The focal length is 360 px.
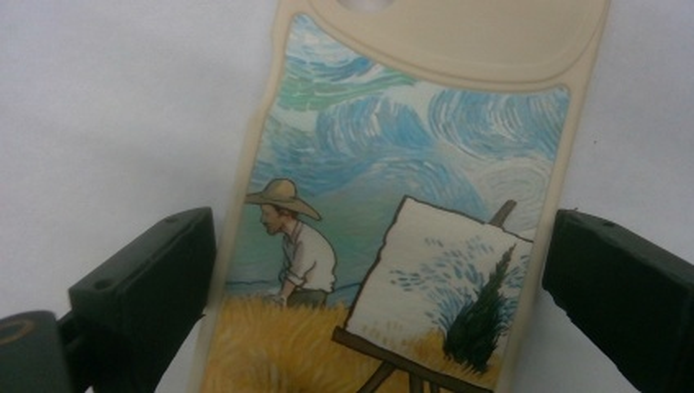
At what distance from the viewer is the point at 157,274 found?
65 mm

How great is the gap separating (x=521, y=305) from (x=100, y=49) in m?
0.135

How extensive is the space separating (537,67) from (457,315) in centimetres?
6.2

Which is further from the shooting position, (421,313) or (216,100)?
(216,100)

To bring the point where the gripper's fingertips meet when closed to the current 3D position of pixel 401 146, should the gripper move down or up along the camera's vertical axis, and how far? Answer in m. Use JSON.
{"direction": "up", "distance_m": 0.018}

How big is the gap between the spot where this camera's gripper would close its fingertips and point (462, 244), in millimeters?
35

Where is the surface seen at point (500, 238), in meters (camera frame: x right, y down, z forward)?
(0.036, 0.010, 0.083)

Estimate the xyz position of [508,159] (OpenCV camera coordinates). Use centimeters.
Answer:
(3.8, -0.9, 8.4)

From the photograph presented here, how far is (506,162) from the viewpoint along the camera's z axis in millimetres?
84

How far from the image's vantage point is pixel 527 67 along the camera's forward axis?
84mm

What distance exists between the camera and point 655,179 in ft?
0.341

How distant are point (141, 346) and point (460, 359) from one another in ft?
0.219

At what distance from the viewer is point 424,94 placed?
0.083 m

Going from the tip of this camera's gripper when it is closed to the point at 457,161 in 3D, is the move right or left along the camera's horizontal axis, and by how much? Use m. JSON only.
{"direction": "right", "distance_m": 0.017}

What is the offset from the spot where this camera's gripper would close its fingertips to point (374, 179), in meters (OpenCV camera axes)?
(-0.002, -0.010, -0.030)

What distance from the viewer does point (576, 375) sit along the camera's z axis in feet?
0.294

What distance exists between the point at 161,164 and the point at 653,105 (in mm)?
145

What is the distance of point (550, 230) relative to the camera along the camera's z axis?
3.37 inches

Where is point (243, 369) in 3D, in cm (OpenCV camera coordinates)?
(-2.4, 4.0, 8.3)

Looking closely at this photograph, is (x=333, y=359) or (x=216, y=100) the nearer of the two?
(x=333, y=359)

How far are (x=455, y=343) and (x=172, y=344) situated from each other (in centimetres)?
6.1

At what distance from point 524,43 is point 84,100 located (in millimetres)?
121

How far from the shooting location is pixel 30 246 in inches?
4.13

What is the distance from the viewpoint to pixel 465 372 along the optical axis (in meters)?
0.082

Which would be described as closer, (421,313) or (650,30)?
(421,313)
